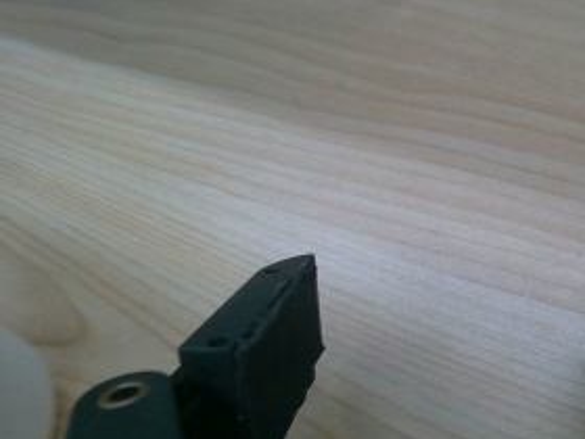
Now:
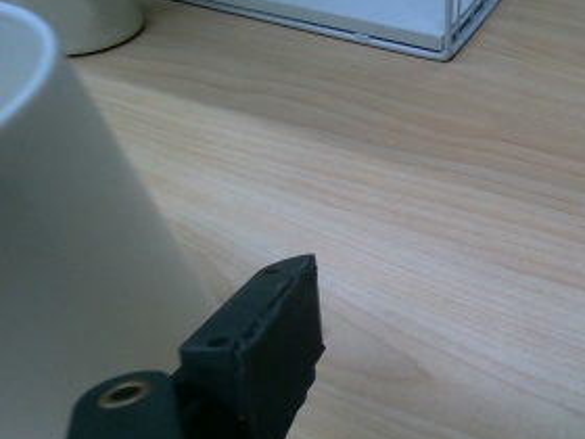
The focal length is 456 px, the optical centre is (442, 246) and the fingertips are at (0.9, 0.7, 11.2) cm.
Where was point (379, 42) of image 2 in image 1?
out of view
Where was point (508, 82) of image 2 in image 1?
[487, 18]
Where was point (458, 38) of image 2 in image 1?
out of view
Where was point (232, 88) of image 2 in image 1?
[127, 39]
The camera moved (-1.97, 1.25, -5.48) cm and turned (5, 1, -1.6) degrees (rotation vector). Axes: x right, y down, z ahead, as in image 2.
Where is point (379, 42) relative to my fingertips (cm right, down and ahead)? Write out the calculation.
In image 1: out of view, so can't triangulate
Depth by eye ≈ 28.4 cm
Right of the camera = (x - centre x) × depth / focal length = (379 - 442) × 28.4 / 456 = -3.9 cm
Down from the camera = (y - centre y) × depth / focal length = (42 - 246) × 28.4 / 456 = -12.7 cm
Offset = (right, down, depth) - fingertips = (-3.9, -12.7, 28.4) - (0.9, 0.7, 11.2) = (-4.8, -13.4, 17.2) cm
Is that point where the fingertips would close? no
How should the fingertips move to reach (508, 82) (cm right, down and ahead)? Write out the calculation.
In image 1: (487, 18)
Lens distortion: small
Corrected for the turn = (487, 18) rotated by (-5, -1, 1.6) degrees = (483, 67)
Shift in x = 483 - 508 = -25 px
Pixels from centre = 483 - 442 = 41 px
Depth = (focal length × move right - pixels from centre × move ahead) / shift = (456 × (-1.97) - 41 × (-5.48)) / (-25) = (-898.32 - (-224.68)) / (-25) = -673.64 / (-25) = 26.9 cm
Right of the camera = (x - centre x) × depth / focal length = (508 - 442) × 26.9 / 456 = 3.9 cm
Down from the camera = (y - centre y) × depth / focal length = (82 - 246) × 26.9 / 456 = -9.7 cm
Offset = (right, down, depth) - fingertips = (3.9, -9.7, 26.9) - (0.9, 0.7, 11.2) = (3.0, -10.4, 15.7) cm
Is that point where the fingertips would close? no
